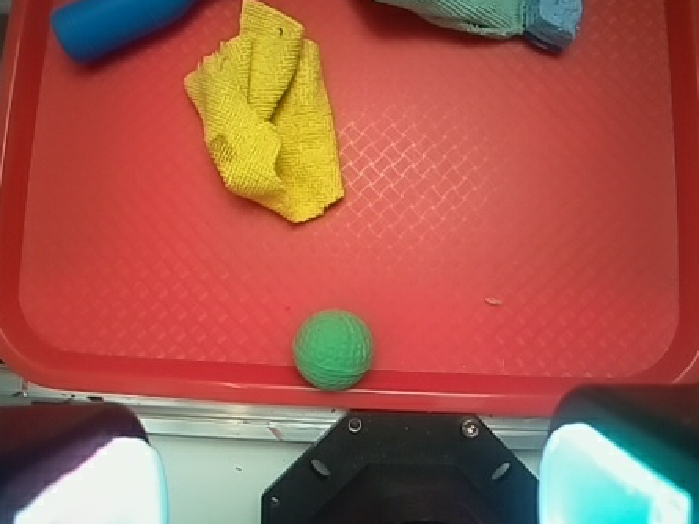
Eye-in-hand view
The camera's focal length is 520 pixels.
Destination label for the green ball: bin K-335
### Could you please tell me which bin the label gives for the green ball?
Bin K-335.

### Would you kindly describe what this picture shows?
A robot gripper is positioned at the edge of a red tray holding a crumpled yellow cloth, a green ball, a blue cylindrical object and a teal fabric item beside a small blue block-like piece.

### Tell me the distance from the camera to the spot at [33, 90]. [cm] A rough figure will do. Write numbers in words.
Twenty-nine centimetres

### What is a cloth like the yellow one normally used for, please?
Wiping and cleaning surfaces.

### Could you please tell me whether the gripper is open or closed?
The gripper is open, with its two fingers wide apart.

